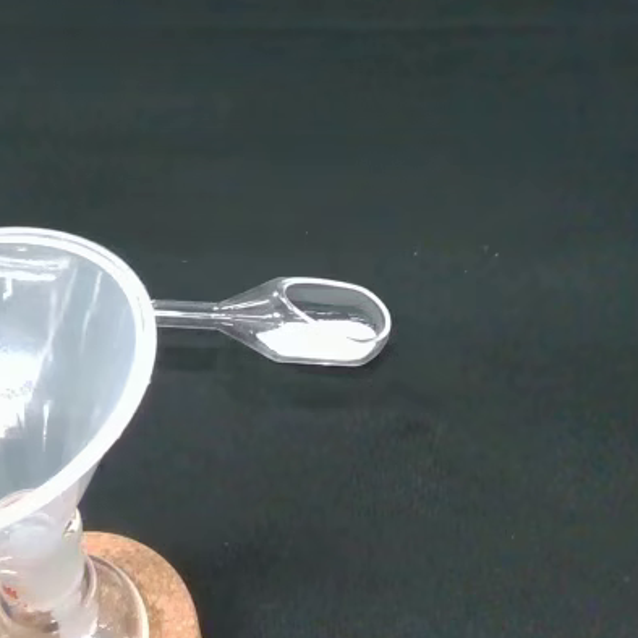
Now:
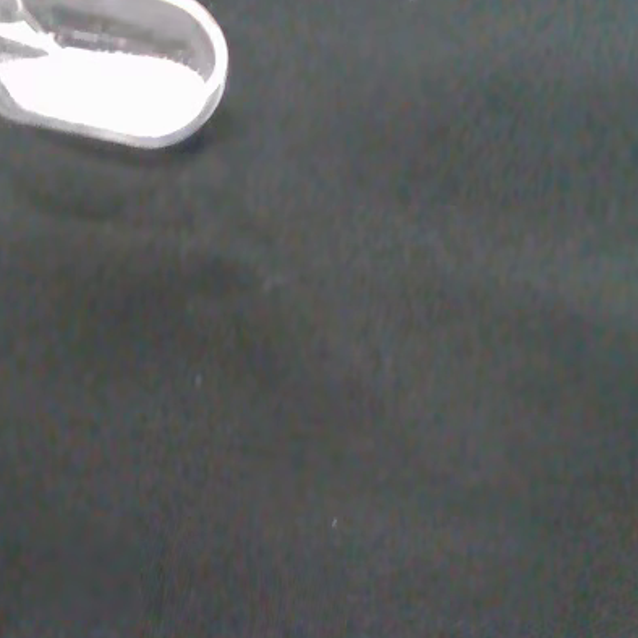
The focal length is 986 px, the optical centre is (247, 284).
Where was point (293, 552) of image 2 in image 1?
[497, 552]
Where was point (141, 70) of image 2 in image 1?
[335, 326]
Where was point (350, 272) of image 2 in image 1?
[480, 416]
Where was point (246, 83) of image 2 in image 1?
[391, 326]
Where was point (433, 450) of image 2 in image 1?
[550, 496]
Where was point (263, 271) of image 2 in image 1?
[434, 421]
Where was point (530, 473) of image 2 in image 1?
[601, 499]
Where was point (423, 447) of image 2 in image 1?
[545, 495]
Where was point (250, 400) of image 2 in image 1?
[450, 485]
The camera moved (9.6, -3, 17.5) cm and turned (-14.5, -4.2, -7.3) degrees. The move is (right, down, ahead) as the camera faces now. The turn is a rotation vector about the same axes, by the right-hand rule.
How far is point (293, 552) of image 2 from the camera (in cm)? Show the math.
Same point in image 1: (497, 552)
Lens distortion: small
With the camera's turn undone = (497, 552) rotated by (14.5, 4.2, 7.3) degrees = (544, 333)
Disparity in x = 544 - 293 = 251 px
Pixels from centre = 544 - 247 = 297 px
Depth = (focal length × move right - pixels from centre × move ahead) / disparity = (986 × 9.6 - 297 × 17.5) / 251 = (9465.6 - 5197.5) / 251 = 4268.1 / 251 = 17.0 cm
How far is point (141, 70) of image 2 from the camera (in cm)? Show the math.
Same point in image 1: (335, 326)
Lens distortion: small
With the camera's turn undone = (335, 326) rotated by (14.5, 4.2, 7.3) degrees = (421, 89)
Disparity in x = 421 - 141 = 280 px
Pixels from centre = 421 - 247 = 174 px
Depth = (focal length × move right - pixels from centre × move ahead) / disparity = (986 × 9.6 - 174 × 17.5) / 280 = (9465.6 - 3045) / 280 = 6420.6 / 280 = 22.9 cm
